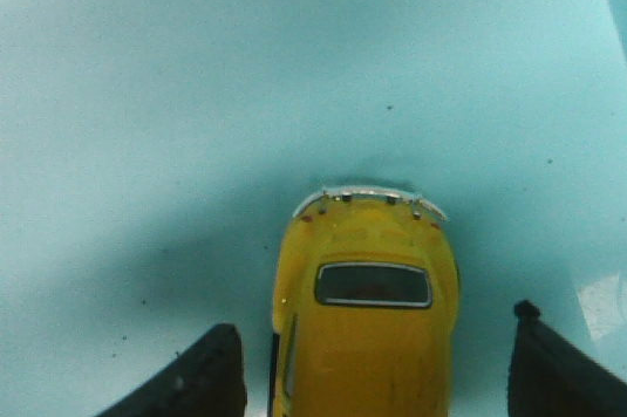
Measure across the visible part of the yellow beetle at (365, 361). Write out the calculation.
Real size ≈ 4.0 cm
Edge pixels: (273, 356), (451, 367)
Size in pixels = √((451 - 273)² + (367 - 356)²) = 178 px
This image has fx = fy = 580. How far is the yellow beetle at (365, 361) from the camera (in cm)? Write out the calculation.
Distance from the camera = focal length · real size / size in pixels = 580 · 4.0 / 178 = 13.0 cm
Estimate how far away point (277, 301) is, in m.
0.134
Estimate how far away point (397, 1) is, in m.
0.156
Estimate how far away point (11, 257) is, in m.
0.148
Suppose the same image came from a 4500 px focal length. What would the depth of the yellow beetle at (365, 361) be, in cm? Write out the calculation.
Distance from the camera = focal length · real size / size in pixels = 4500 · 4.0 / 178 = 101.1 cm
